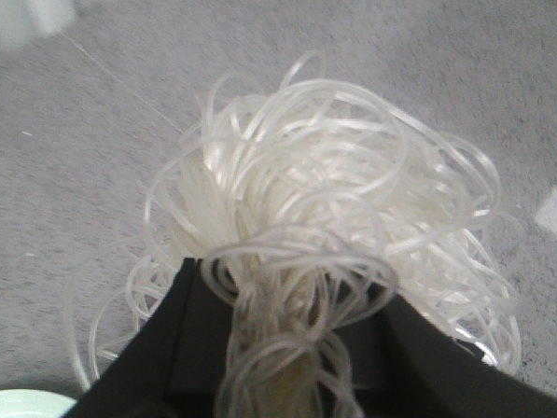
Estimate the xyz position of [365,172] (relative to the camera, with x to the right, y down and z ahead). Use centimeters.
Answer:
(2.6, -1.1, 13.6)

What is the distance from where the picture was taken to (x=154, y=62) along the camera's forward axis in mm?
451

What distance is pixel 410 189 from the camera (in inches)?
5.47

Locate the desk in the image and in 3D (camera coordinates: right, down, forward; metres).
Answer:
(445,70), at (0.172, -0.142, 0.467)

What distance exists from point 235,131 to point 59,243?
0.274 meters

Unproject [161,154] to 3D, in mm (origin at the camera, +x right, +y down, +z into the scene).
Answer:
(-102, -48, 398)

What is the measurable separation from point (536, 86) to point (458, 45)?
89mm

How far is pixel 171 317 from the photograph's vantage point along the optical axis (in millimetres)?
91

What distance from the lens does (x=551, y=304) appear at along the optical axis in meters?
0.355

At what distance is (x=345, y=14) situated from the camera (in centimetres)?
50.3

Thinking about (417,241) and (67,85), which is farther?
(67,85)

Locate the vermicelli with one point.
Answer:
(324,228)

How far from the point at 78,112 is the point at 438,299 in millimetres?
368

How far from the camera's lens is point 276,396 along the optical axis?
8.8 cm

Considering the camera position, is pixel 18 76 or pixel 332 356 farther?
pixel 18 76

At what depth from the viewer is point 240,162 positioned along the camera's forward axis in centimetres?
12.7

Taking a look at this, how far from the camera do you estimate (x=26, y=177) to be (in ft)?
1.246

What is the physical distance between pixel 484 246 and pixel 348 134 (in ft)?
0.917
